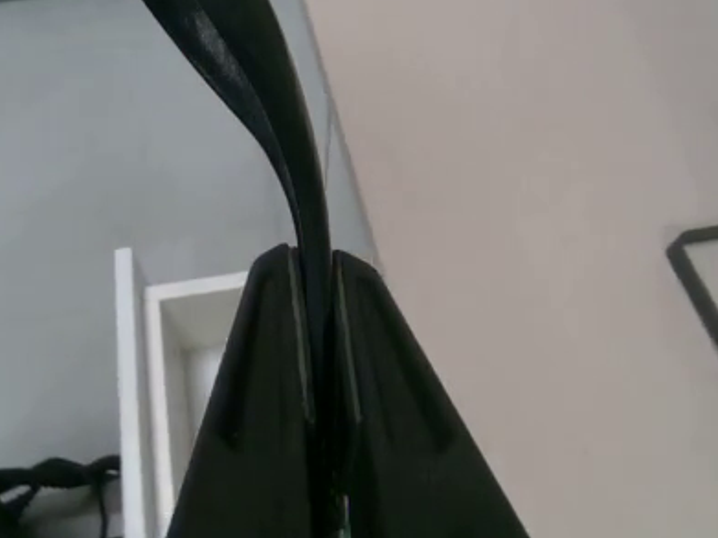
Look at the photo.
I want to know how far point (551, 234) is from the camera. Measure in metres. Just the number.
0.292
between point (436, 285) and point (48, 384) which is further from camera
point (48, 384)
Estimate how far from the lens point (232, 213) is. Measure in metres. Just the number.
1.119
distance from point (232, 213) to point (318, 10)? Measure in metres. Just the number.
0.790
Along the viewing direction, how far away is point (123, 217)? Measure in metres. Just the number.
1.119
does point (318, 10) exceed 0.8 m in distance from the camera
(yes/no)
No.
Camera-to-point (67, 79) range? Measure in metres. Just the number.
1.309
